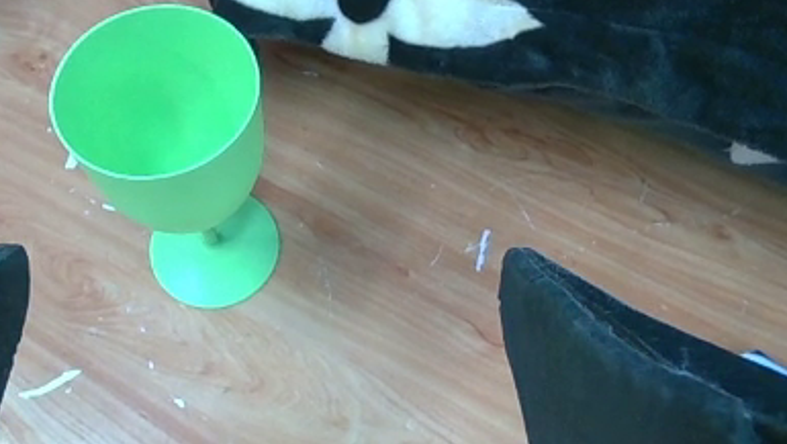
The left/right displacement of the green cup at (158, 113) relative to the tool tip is 5.7 cm left.
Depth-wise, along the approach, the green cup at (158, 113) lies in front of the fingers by 17.4 cm.
